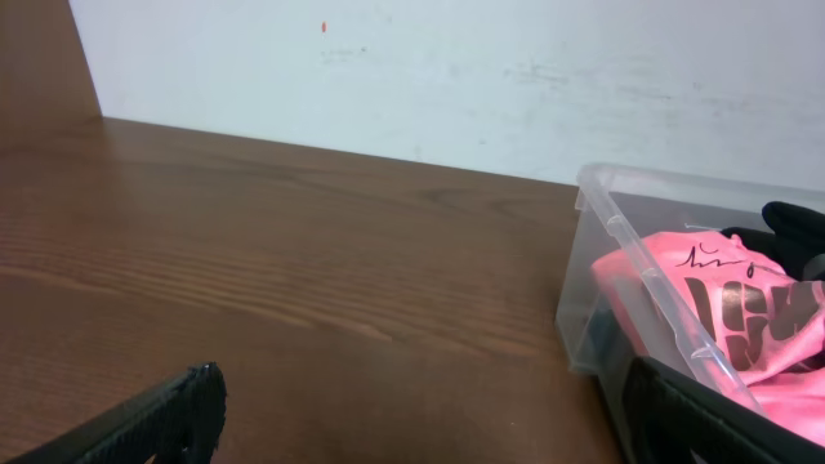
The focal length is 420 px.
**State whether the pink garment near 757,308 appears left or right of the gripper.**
Right

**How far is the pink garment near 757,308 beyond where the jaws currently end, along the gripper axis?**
3.9 inches

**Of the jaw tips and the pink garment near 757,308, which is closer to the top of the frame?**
The pink garment near 757,308

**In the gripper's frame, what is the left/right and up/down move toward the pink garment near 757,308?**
Right 6.8 inches, down 2.1 inches

